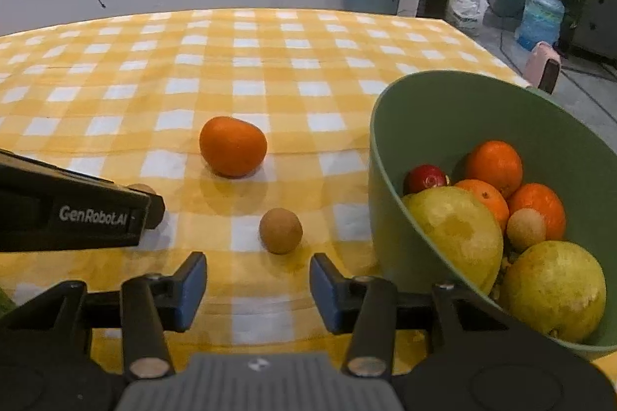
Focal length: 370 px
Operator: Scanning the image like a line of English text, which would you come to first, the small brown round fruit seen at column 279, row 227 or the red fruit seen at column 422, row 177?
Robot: the small brown round fruit
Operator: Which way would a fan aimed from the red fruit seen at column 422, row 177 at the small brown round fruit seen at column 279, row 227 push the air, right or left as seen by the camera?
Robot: left
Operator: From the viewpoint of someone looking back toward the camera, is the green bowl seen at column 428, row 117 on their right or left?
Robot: left
